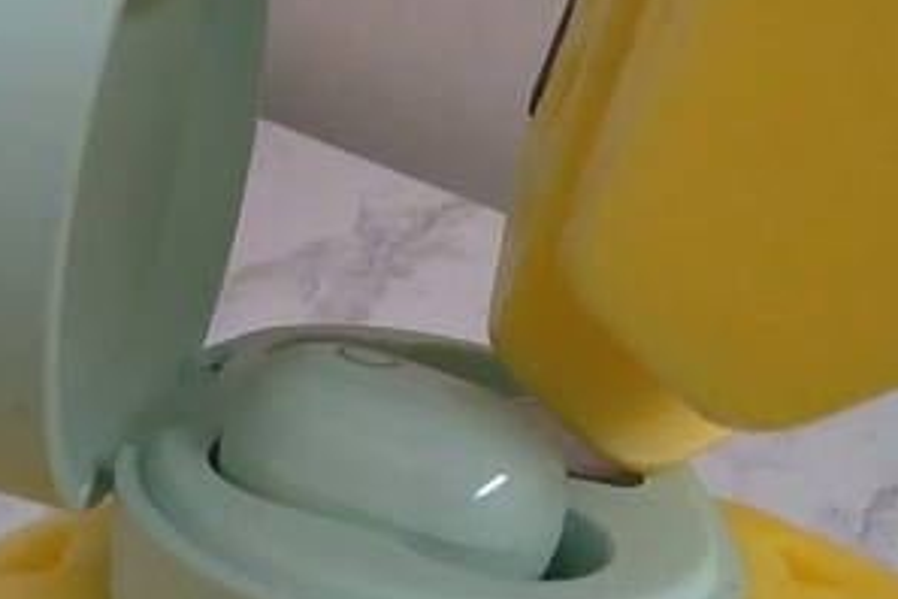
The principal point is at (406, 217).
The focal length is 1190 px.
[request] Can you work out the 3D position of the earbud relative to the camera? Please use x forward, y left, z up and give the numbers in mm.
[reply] [74, 0, -15]
